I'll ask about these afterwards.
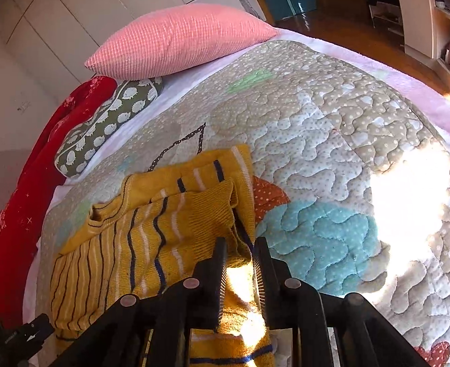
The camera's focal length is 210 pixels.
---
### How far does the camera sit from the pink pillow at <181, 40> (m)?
0.333

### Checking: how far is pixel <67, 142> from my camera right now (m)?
0.493

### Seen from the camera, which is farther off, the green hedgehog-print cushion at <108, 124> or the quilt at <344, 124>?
green hedgehog-print cushion

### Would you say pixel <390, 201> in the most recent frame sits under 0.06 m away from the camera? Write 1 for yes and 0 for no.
0

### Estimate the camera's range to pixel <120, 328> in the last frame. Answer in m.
0.052

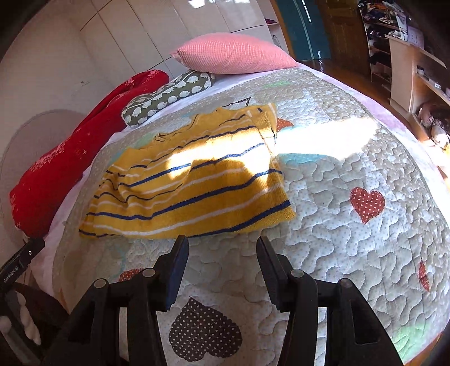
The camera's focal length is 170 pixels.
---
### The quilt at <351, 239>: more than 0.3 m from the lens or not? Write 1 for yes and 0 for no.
0

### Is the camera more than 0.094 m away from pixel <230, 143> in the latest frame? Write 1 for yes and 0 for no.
1

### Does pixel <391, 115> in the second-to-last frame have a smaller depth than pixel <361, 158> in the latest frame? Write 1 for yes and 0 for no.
1

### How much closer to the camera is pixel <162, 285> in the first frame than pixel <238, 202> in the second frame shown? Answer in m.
0.032

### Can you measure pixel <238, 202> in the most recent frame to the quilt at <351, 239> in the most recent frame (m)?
0.123

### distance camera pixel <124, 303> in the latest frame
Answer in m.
0.061

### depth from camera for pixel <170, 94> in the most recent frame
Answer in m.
0.574

